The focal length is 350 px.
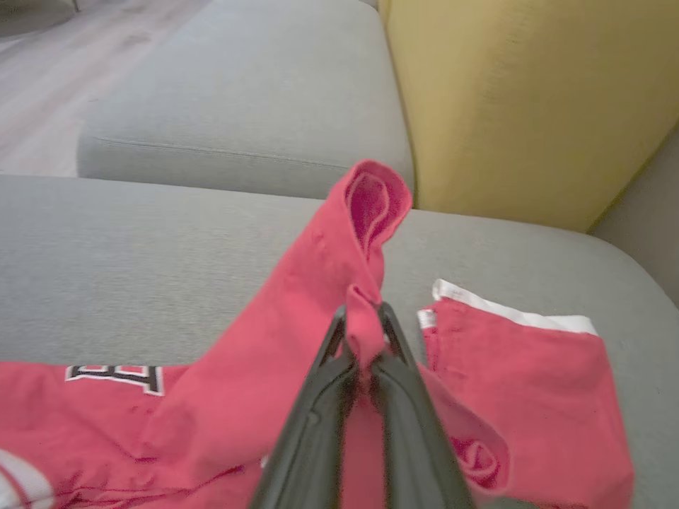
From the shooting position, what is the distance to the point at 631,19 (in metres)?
0.33

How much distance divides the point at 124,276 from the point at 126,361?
0.09 meters

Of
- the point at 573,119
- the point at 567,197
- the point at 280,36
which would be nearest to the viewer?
the point at 573,119

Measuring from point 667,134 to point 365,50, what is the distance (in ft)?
2.20

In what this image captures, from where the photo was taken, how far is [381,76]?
2.523 ft

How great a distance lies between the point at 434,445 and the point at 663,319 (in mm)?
440

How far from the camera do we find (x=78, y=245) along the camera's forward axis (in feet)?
1.10

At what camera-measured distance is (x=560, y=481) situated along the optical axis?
207 millimetres

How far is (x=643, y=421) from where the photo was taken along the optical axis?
0.27m

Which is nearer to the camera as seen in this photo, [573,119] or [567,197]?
[573,119]

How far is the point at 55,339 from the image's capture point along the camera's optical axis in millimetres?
268

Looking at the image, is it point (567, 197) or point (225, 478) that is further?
point (567, 197)

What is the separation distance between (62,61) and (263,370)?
6.633 feet

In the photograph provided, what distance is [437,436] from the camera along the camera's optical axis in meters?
0.06

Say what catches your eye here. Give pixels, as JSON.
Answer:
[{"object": "white band", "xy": [519, 315]}]

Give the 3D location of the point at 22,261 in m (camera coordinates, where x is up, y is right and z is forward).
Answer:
(-0.006, -0.282, 0.319)

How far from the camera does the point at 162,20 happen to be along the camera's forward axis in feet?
6.62

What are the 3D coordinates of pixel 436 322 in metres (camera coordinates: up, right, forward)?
(-0.056, 0.079, 0.283)
